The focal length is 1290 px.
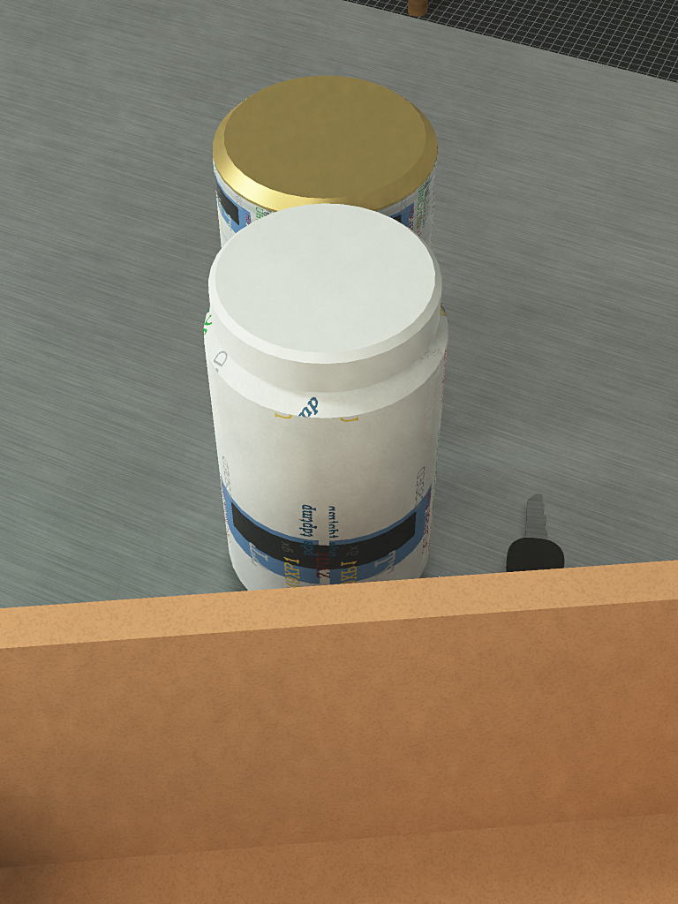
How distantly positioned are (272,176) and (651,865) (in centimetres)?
23.7

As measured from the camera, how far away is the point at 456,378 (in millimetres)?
502

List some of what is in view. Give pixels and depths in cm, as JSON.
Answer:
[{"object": "jar", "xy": [327, 395], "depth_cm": 34.5}]

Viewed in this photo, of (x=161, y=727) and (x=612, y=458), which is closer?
(x=161, y=727)

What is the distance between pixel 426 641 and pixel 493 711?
0.133 feet

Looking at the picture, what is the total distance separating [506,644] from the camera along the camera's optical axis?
0.302m

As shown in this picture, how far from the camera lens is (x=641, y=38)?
1.814m

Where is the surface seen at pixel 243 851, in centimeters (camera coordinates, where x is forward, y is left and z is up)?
(37.7, 2.8, -11.6)

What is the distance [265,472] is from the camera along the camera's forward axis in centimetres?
37.1

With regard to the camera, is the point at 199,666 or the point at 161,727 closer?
the point at 199,666

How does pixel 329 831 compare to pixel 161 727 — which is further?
pixel 329 831

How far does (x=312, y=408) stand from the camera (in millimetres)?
346

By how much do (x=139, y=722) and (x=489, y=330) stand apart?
25.8cm

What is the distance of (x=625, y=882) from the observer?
370mm

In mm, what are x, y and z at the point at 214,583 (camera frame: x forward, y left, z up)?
(441, 43, -45)

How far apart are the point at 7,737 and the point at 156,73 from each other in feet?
1.341

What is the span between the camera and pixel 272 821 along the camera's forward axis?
36.5 cm

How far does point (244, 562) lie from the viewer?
0.421 m
